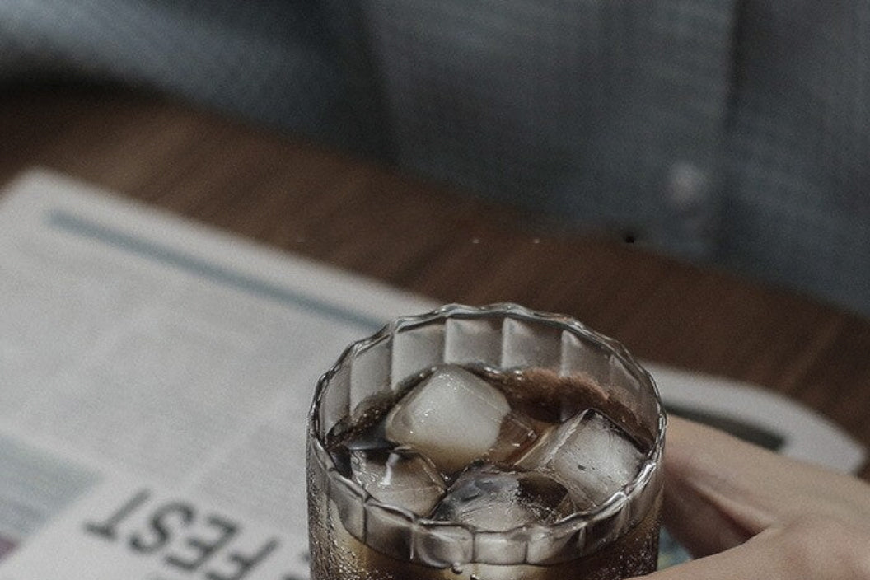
### Figure out whether the spot at [514, 243] or the ice cube at [456, 419] is nearer the camera.
ice cube at [456, 419]

### Need to know the nearer one: the spot at [506, 562] or the spot at [418, 287].
spot at [506, 562]

### Which one is closer to the lens, the spot at [381, 277] or the glass rim, in this image?
glass rim

### The glass rim at [488, 311] and the ice cube at [456, 419]: distance, in m?
0.032

